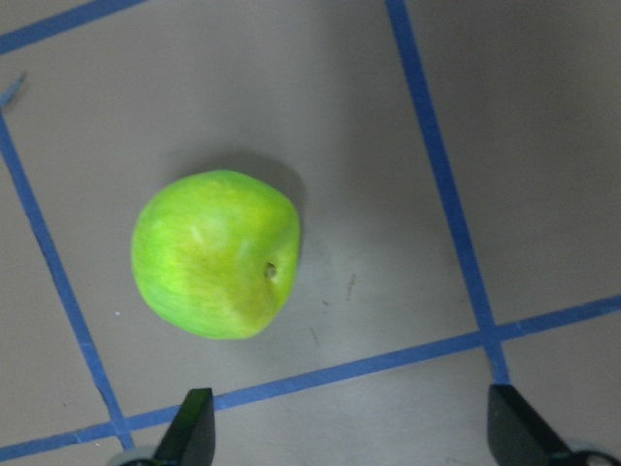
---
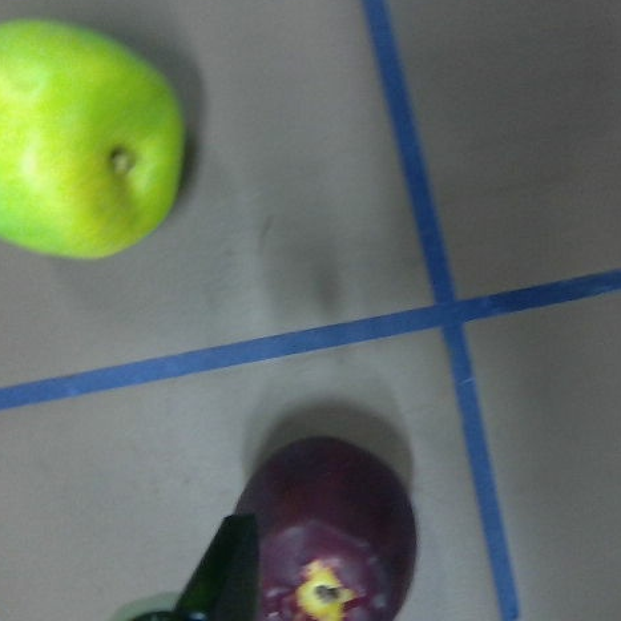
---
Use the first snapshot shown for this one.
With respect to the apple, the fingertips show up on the right side of the frame.
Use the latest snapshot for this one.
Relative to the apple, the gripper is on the right.
